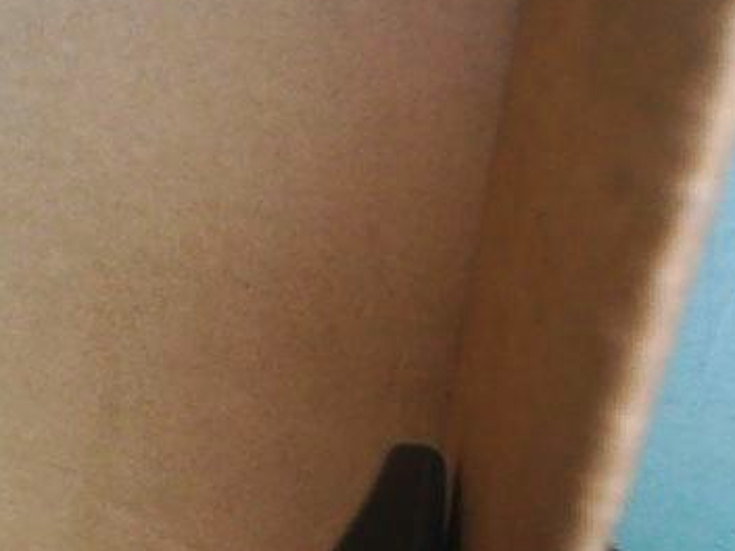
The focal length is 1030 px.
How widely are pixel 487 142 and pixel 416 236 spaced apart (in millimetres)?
22

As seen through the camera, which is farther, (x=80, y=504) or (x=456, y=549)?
(x=80, y=504)

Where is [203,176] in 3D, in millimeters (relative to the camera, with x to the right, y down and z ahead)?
(-31, -19, 199)

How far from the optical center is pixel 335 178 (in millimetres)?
197

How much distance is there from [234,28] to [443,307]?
6.5cm

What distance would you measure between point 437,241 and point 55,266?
73mm

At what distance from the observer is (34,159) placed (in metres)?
0.20

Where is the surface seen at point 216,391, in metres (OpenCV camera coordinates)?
(-0.029, 0.022, 0.204)

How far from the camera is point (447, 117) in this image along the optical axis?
0.635 ft

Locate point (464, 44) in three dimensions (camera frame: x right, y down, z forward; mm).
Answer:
(18, -43, 191)

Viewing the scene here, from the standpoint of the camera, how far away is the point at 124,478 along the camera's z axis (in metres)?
0.20

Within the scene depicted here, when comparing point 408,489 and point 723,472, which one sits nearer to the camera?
point 408,489

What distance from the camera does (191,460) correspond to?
203mm

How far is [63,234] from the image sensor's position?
0.20 metres

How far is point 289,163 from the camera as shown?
7.76 inches

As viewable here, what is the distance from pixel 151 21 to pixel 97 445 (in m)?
0.08

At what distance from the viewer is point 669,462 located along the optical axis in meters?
0.21

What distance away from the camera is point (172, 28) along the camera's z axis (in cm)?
19.5

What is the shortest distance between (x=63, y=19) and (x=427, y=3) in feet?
0.22

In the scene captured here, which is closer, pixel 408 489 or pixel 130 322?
pixel 408 489

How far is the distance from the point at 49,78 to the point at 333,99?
0.172 ft
